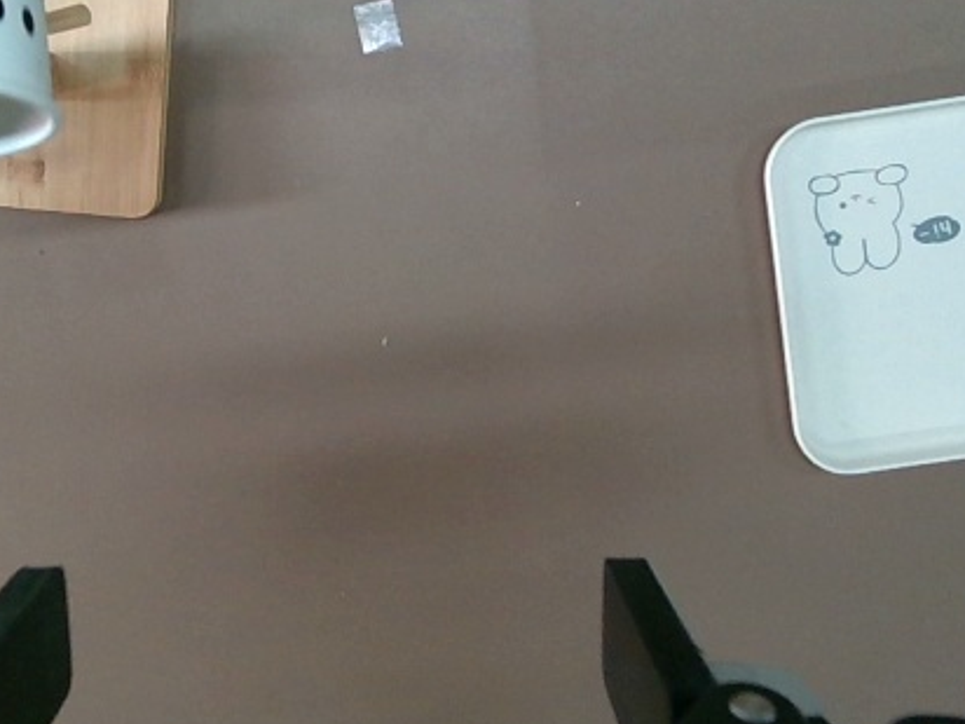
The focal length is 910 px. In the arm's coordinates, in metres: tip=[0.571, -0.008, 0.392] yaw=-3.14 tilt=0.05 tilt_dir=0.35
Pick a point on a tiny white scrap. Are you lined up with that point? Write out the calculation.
Tiny white scrap: pixel (382, 26)
Spot straight below the gripper: (410, 274)
Error right in the image ≈ -0.015 m
Error up in the image ≈ 0.150 m
Image right, in the arm's axes = (cos(yaw), sin(yaw)) = (cos(-3.14), sin(-3.14)) = (-1.000, -0.002)
Image up, in the arm's axes = (-sin(yaw), cos(yaw)) = (0.002, -1.000)
Move = error right · image right + error up · image up = -0.015 · (-1.000, -0.002) + 0.150 · (0.002, -1.000) = (0.015, -0.150) m
Target = tip + move = (0.571, -0.008) + (0.015, -0.150) = (0.586, -0.158) m
Length of the move = √(0.015² + (-0.150)²) = 0.151 m
Lined up (within 0.02 m)? 0.151 ≥ 0.02, so no
